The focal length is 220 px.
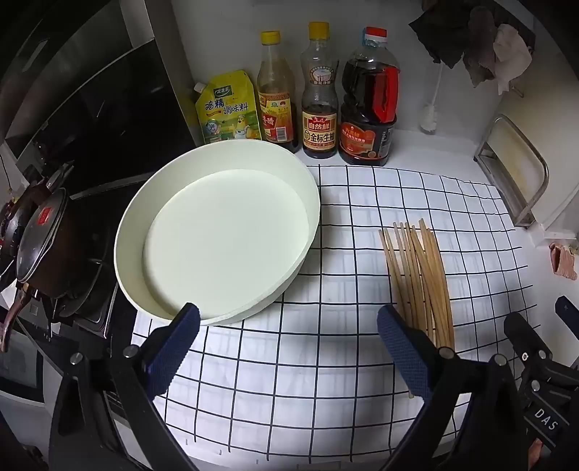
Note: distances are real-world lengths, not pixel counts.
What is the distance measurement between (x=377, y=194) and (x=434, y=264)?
0.146 meters

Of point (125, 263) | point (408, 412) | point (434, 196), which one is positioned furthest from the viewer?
point (434, 196)

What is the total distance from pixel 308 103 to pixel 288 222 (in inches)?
8.19

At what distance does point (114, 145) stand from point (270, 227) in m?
0.430

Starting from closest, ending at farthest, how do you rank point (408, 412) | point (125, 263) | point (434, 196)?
point (408, 412) < point (125, 263) < point (434, 196)

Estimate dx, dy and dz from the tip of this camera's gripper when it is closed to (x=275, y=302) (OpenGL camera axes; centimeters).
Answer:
(-1.6, -3.9, -14.1)

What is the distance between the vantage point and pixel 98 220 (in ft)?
1.095

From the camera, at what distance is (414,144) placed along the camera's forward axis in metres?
0.412

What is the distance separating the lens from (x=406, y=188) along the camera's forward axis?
336 mm

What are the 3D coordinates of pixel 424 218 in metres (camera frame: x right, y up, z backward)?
(0.224, 0.041, -0.316)

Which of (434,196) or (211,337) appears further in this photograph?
(434,196)

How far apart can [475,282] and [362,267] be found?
0.197m

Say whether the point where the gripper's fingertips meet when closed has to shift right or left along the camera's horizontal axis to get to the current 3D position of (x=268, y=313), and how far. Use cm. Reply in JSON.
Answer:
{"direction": "left", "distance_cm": 2.5}

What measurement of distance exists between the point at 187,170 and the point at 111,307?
0.911 ft

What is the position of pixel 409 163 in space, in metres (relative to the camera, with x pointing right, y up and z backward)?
(0.249, 0.165, -0.390)

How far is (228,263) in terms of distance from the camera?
10.96 inches

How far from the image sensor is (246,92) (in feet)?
1.145

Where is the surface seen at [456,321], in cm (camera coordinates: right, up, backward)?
(23.3, -10.9, -22.9)

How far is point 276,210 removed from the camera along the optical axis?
31.7 centimetres

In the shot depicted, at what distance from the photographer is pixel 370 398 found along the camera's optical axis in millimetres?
198

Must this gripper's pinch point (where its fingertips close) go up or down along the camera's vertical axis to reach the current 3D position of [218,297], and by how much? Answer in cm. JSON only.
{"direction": "down", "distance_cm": 3.1}

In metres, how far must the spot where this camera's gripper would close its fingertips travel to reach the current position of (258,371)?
0.154

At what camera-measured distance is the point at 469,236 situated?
28.9cm

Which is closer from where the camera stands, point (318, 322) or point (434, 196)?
point (318, 322)

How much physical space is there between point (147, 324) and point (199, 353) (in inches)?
3.84

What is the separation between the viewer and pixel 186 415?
19.4cm

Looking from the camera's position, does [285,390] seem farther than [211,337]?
No
